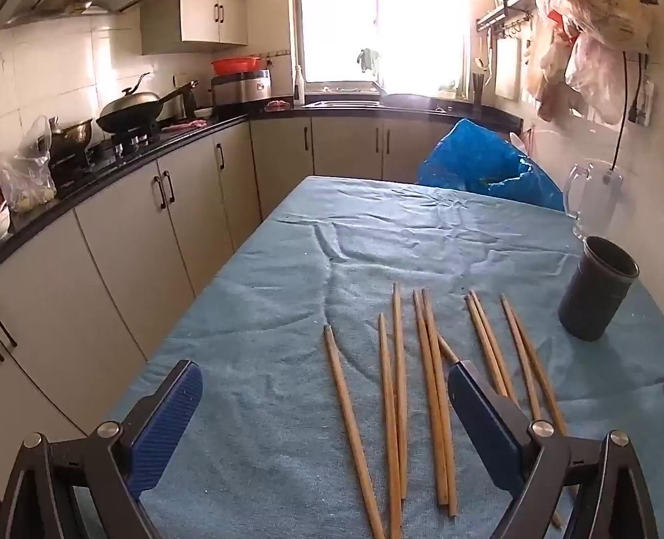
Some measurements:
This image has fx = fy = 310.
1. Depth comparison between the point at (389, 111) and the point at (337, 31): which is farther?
The point at (337, 31)
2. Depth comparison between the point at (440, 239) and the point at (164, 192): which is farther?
The point at (164, 192)
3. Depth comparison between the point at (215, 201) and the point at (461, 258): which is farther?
The point at (215, 201)
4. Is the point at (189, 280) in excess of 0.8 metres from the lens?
Yes
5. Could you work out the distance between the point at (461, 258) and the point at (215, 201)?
Approx. 1.24 metres
